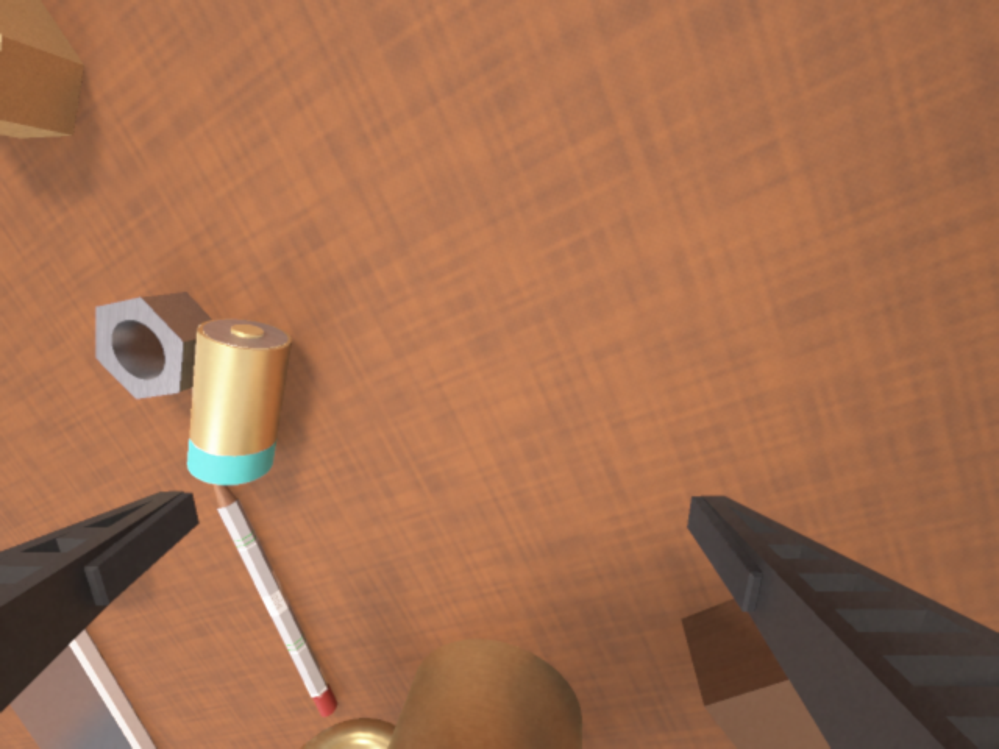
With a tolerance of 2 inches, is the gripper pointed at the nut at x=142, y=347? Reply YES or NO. NO
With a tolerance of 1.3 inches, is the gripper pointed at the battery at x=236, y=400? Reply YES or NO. NO
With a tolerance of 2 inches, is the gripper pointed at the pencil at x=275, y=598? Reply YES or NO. NO
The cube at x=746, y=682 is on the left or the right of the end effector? right
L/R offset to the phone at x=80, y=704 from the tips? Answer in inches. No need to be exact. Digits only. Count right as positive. -8
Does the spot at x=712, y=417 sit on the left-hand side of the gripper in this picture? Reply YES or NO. NO
